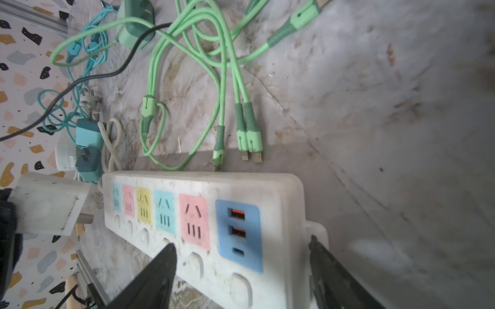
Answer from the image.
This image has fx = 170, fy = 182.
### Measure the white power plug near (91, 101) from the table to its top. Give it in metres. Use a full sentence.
The white power plug near (91, 101) stands 0.029 metres high.

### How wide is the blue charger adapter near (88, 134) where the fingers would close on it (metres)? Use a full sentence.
Measured across, the blue charger adapter near (88, 134) comes to 0.042 metres.

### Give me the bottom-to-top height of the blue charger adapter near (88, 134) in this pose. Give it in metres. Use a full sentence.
The blue charger adapter near (88, 134) rises 0.042 metres from the table.

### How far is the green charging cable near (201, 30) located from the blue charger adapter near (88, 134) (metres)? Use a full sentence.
The straight-line distance between the green charging cable near (201, 30) and the blue charger adapter near (88, 134) is 0.297 metres.

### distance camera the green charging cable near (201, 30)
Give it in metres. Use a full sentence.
The camera sees the green charging cable near (201, 30) at a depth of 0.158 metres.

